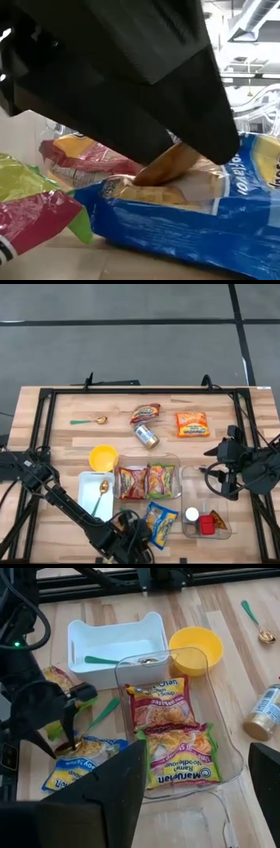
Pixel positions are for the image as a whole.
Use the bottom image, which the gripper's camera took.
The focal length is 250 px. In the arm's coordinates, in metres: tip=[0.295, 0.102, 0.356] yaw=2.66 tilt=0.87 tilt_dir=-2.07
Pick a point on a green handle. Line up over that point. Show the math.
Green handle: at (107, 712)
Where the gripper would land: (176, 824)
Error right in the picture: about -0.145 m
Error up in the picture: about 0.212 m
Picture right, in the arm's axes = (cos(yaw), sin(yaw)) = (cos(2.66), sin(2.66)) = (-0.886, 0.463)
Picture up, in the arm's axes = (-sin(yaw), cos(yaw)) = (-0.463, -0.886)
Move = error right * picture right + error up * picture up = -0.145 * (-0.886, 0.463) + 0.212 * (-0.463, -0.886) = (0.030, -0.255) m
New position = tip + move = (0.295, 0.102) + (0.030, -0.255) = (0.325, -0.153) m
Distance to move = sqrt(0.030^2 + (-0.255)^2) = 0.257 m
Lined up before the move (within 0.02 m)? 0.257 >= 0.02, so no
